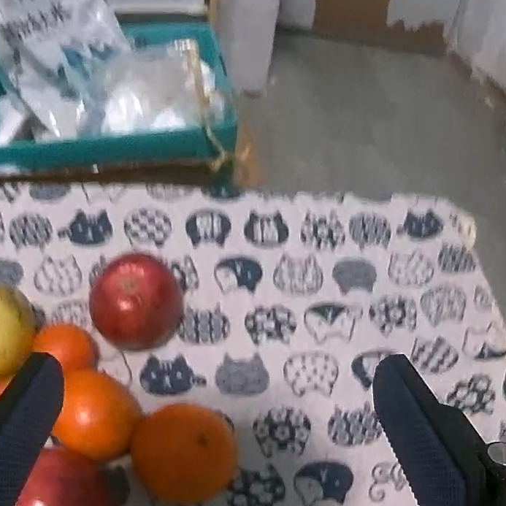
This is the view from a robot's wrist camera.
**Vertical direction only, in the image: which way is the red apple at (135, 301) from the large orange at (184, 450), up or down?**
up

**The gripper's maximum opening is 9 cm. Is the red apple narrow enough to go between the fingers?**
yes

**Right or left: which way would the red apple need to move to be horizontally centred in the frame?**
right

